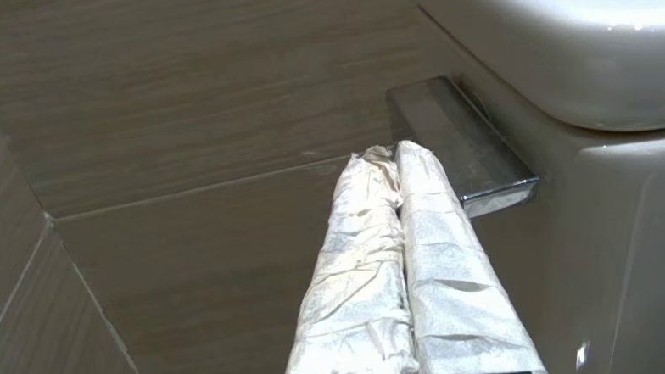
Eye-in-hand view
Q: Tell me the distance from the viewpoint to the surface at (634, 317). Round it.
A: roughly 6 inches
Q: depth from camera for the chrome flush lever at (466, 148)
Round it.
A: roughly 7 inches
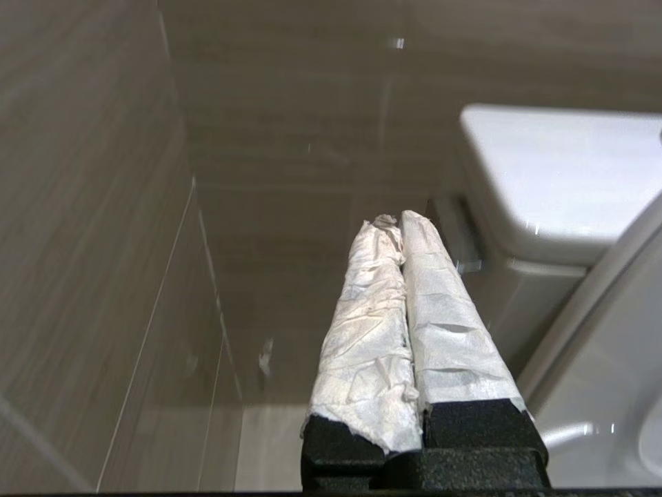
Q: Tell me the distance from the viewpoint to the cistern at (565, 180). Round it.
A: roughly 13 inches
Q: depth from camera for the surface at (7, 462)
Round it.
A: roughly 9 inches
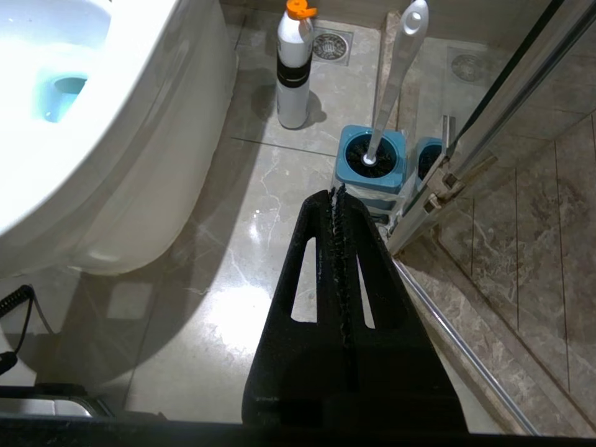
Q: Tell me the distance from the viewpoint to the surface at (221, 153). Round it.
A: roughly 31 inches
Q: depth from camera for the surface at (550, 210)
Round it.
A: roughly 30 inches
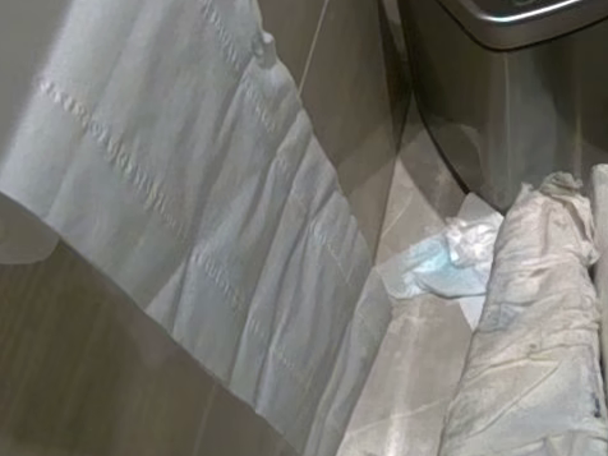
Q: Tell me the distance from the viewpoint to the surface at (26, 391). Round it.
A: roughly 14 inches
Q: depth from camera for the surface at (395, 275)
Round it.
A: roughly 32 inches
